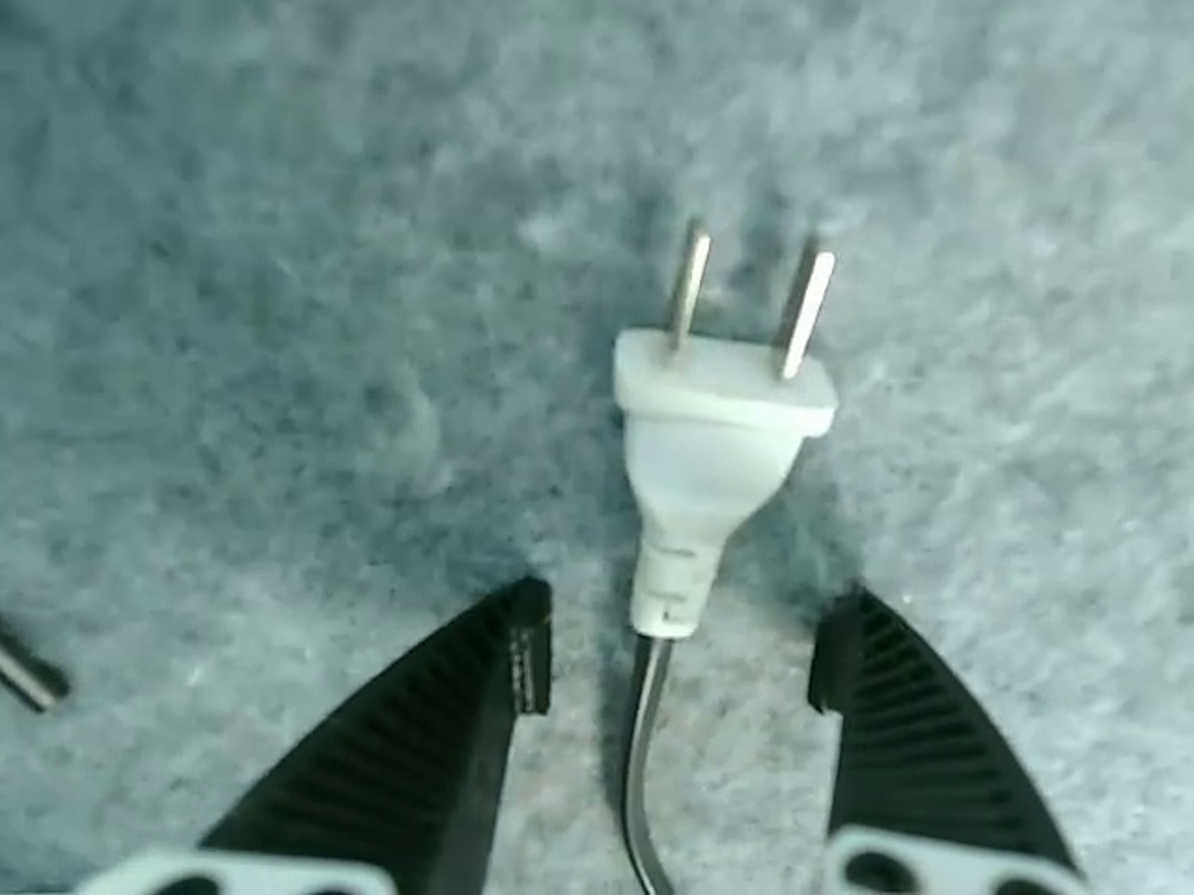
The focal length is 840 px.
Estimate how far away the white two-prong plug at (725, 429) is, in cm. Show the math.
True span ~ 2.3 cm
Opposite edges: (625, 432), (828, 427)
Apparent span = sqrt((828 - 625)**2 + (432 - 427)**2) = 203 px
Depth = focal length * true span / apparent span = 840 * 2.3 / 203 = 9.5 cm
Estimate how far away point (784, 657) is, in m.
0.122
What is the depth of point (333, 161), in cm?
8.7
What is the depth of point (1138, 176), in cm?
8.9
